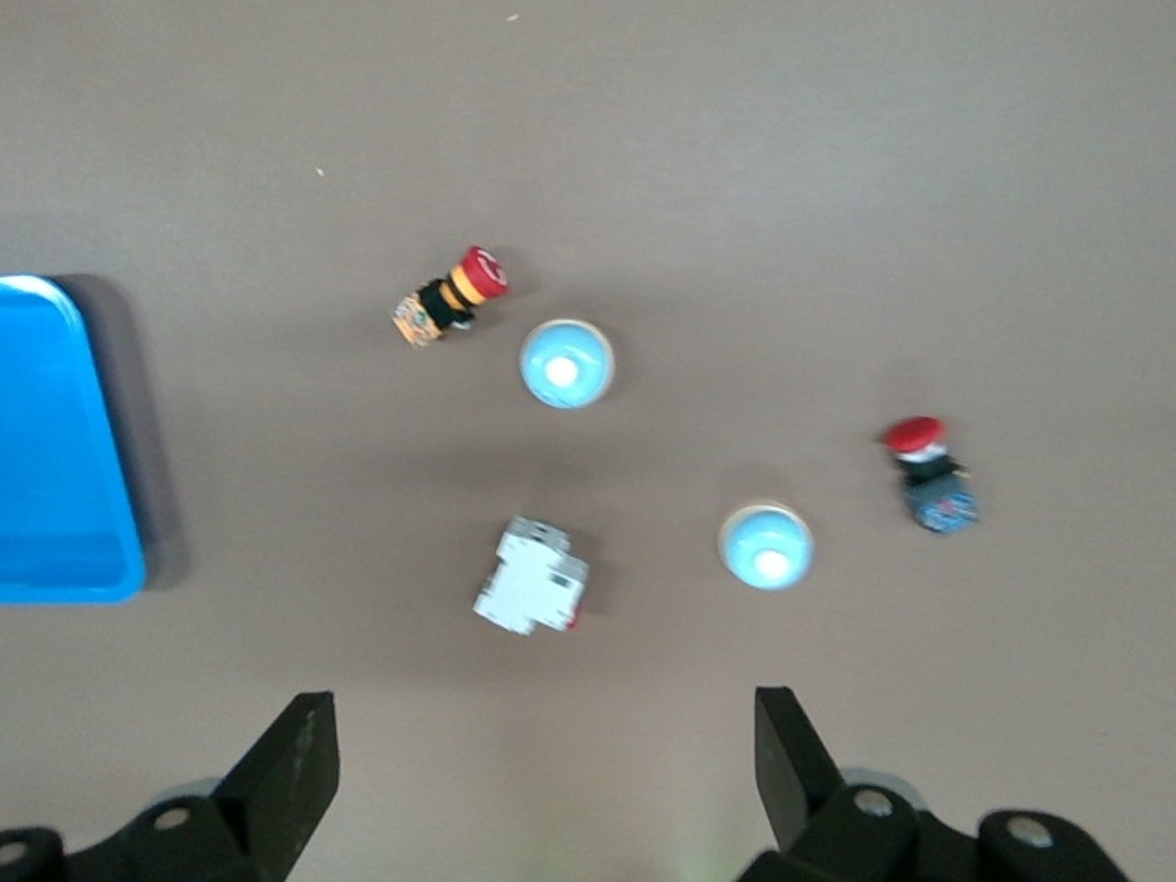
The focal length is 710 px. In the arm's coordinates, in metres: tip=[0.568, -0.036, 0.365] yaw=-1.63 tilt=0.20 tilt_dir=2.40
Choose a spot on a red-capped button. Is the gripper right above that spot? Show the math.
Red-capped button: pixel (447, 296)
Where the gripper would land: (636, 391)
Offset right in the picture ≈ -0.126 m
Offset up in the picture ≈ 0.069 m
Picture right, in the arm's axes = (cos(yaw), sin(yaw)) = (cos(-1.63), sin(-1.63)) = (-0.059, -0.998)
Picture up, in the arm's axes = (-sin(yaw), cos(yaw)) = (0.998, -0.059)
Move = offset right · picture right + offset up · picture up = -0.126 · (-0.059, -0.998) + 0.069 · (0.998, -0.059) = (0.076, 0.122) m
Goal = tip + move = (0.568, -0.036) + (0.076, 0.122) = (0.644, 0.086) m
Length of the move = √(0.076² + 0.122²) = 0.144 m
Lined up (within 0.02 m)? 0.144 ≥ 0.02, so no
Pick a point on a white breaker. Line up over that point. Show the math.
White breaker: pixel (533, 577)
Where the gripper would land: (636, 391)
Offset right in the picture ≈ -0.072 m
Offset up in the picture ≈ -0.136 m
Picture right, in the arm's axes = (cos(yaw), sin(yaw)) = (cos(-1.63), sin(-1.63)) = (-0.059, -0.998)
Picture up, in the arm's axes = (-sin(yaw), cos(yaw)) = (0.998, -0.059)
Move = offset right · picture right + offset up · picture up = -0.072 · (-0.059, -0.998) + (-0.136) · (0.998, -0.059) = (-0.131, 0.080) m
Goal = tip + move = (0.568, -0.036) + (-0.131, 0.080) = (0.437, 0.044) m
Length of the move = √((-0.131)² + 0.080²) = 0.153 m
Lined up already (within 0.02 m)? 0.153 ≥ 0.02, so no
